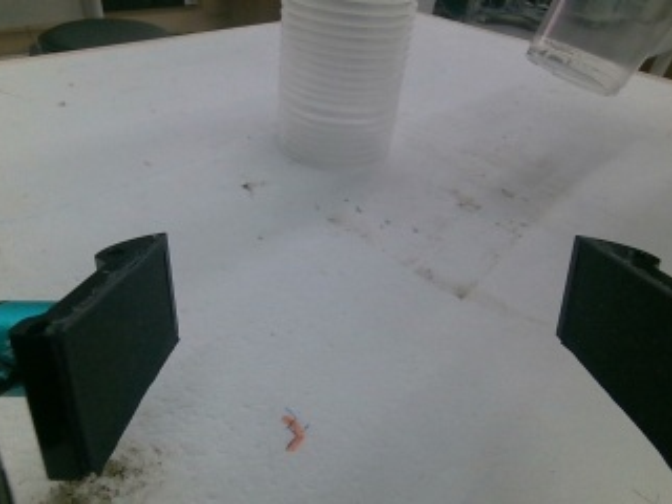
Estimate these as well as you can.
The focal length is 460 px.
How far from the camera would you say the small orange scrap at (295, 431) is? Tell me briefly.
From the lens, the small orange scrap at (295, 431) is about 13.4cm away.
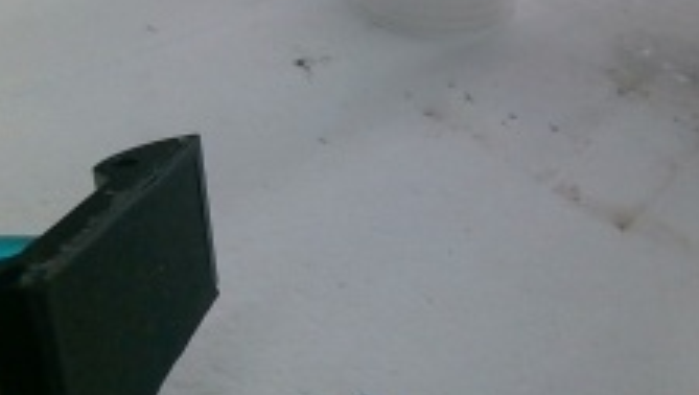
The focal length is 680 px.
How far from the camera would you say the point at (650, 42) is? Tell me briefly.
From the lens, the point at (650, 42) is about 25.8cm away.
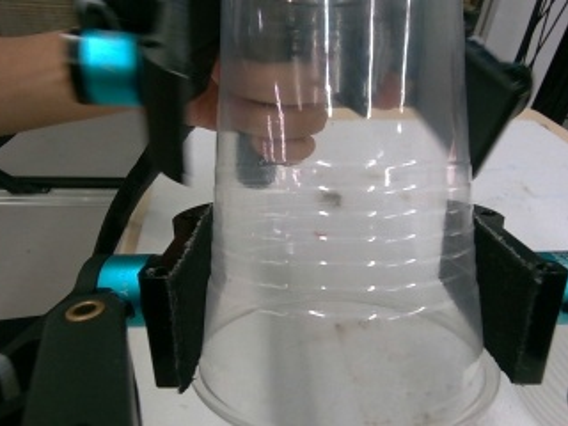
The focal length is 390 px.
How far from the camera would you say the point at (213, 295) is? Tell me briefly.
From the lens, the point at (213, 295) is about 8.7cm away.
